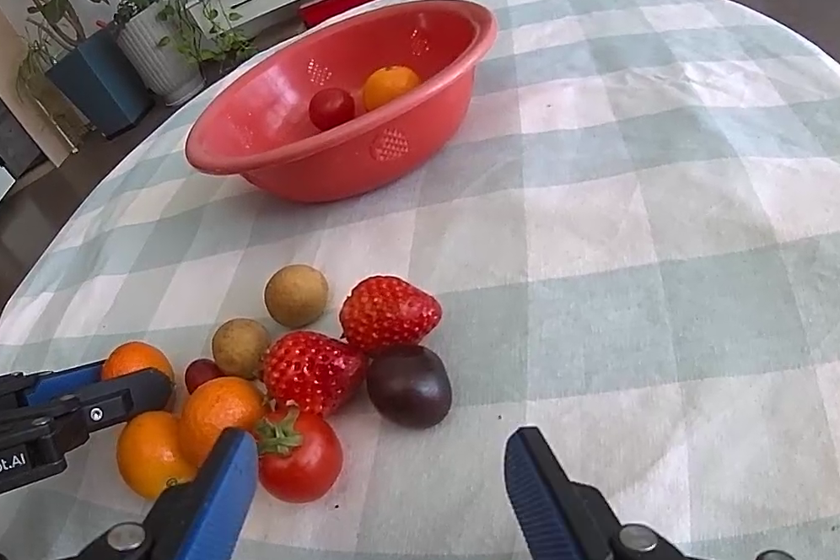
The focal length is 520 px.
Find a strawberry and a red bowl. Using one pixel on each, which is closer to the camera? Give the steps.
Strawberry: pixel (386, 311), depth ≈ 17.7 cm
Red bowl: pixel (255, 132), depth ≈ 33.5 cm
Depths: 17.7 < 33.5
Answer: strawberry
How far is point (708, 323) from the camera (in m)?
0.156
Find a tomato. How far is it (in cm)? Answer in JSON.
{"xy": [298, 444], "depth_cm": 15.8}
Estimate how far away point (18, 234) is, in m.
2.253
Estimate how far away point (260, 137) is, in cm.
33.6
